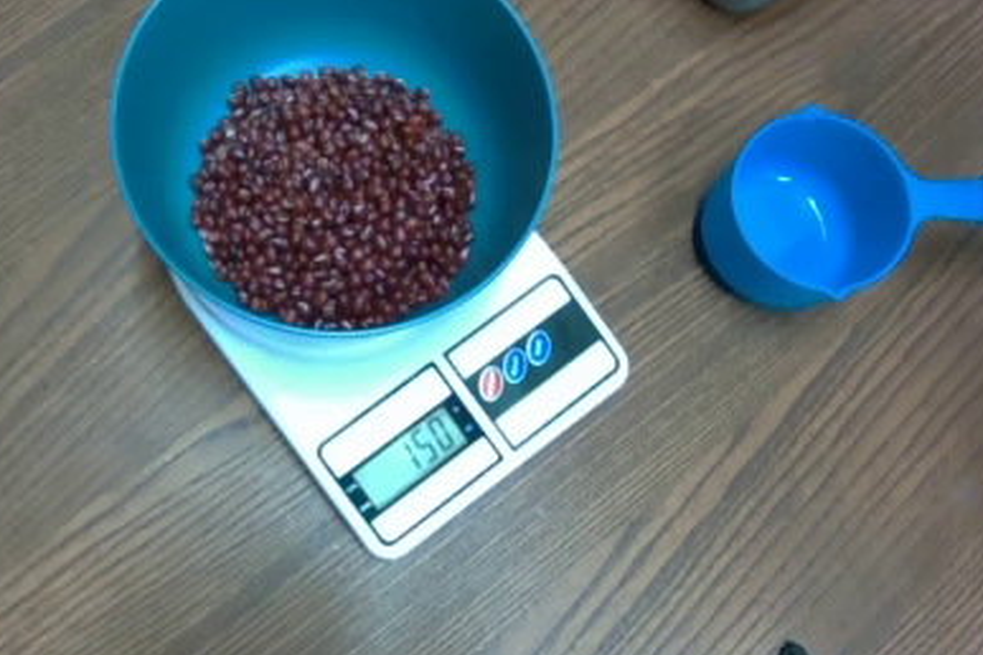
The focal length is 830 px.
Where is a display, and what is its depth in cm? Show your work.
Location: (433, 440)
Edge pixels: (366, 491), (455, 423)
Apparent size = √((455 - 366)² + (491 - 423)²) = 112 px
Actual size ≈ 5.1 cm
Distance from the camera = focal length · actual size / apparent size = 830 · 5.1 / 112 = 37.8 cm
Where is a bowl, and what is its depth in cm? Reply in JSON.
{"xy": [257, 16], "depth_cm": 34.7}
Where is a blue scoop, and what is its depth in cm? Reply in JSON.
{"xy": [816, 209], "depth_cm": 41.5}
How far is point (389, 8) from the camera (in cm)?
35.2
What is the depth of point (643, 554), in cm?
39.1
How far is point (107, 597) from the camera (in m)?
0.37
